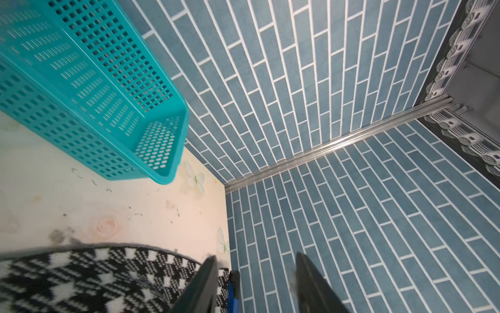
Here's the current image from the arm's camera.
Test item: indicate whether the teal basket @ [81, 81] is located left or right of the gripper.
Answer: Left.
Q: how far are the fingertips from the scarf @ [81, 273]?
Answer: 27.9 centimetres.
fingertips to the teal basket @ [81, 81], forward component along the gripper's pointing direction only?
Answer: 29.8 centimetres.
In the gripper frame, how far must I translate up or down so I'm aligned with the teal basket @ [81, 81]?
Answer: Up 6.3 centimetres.
